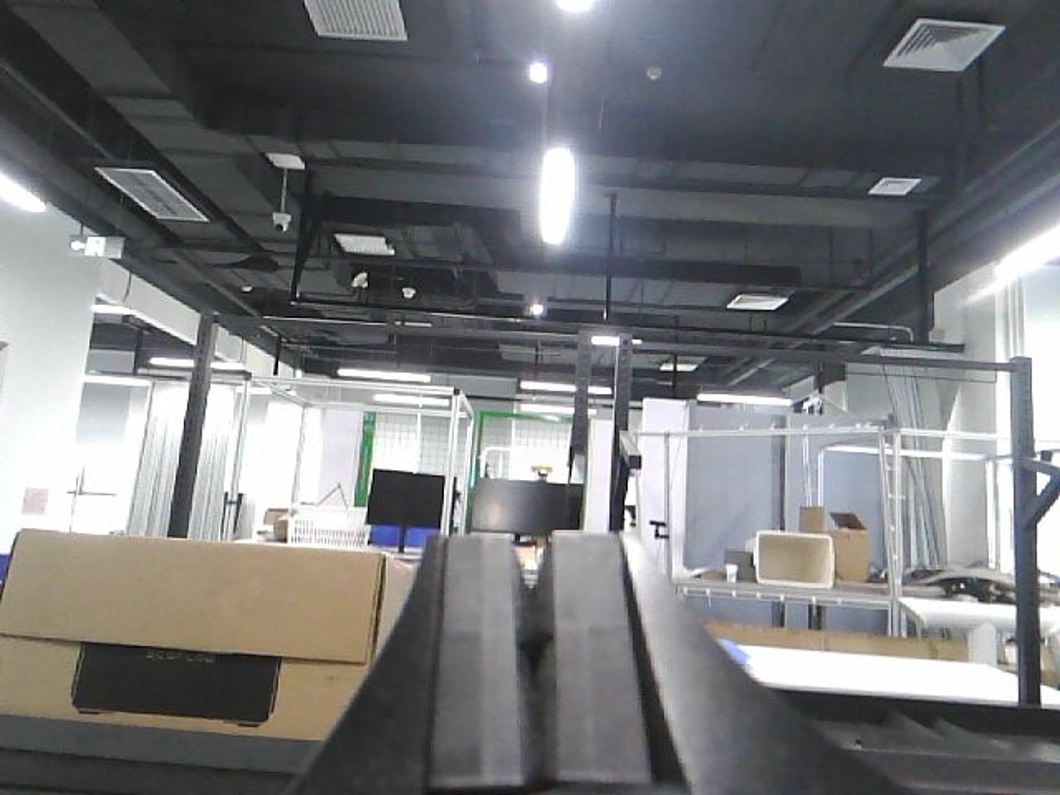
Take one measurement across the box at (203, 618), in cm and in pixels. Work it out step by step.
Physical span: about 21.5 cm
Edges: (196, 730), (209, 541)
Span in pixels = sqrt((209 - 196)^2 + (730 - 541)^2) = 189 px
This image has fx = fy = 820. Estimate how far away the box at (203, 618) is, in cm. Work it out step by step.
Depth = focal length * physical span / span in pixels = 820 * 21.5 / 189 = 93.3 cm
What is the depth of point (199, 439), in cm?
204.0
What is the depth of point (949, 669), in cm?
235.8
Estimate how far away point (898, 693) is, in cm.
192.3
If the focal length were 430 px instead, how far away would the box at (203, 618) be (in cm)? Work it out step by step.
Depth = focal length * physical span / span in pixels = 430 * 21.5 / 189 = 48.9 cm
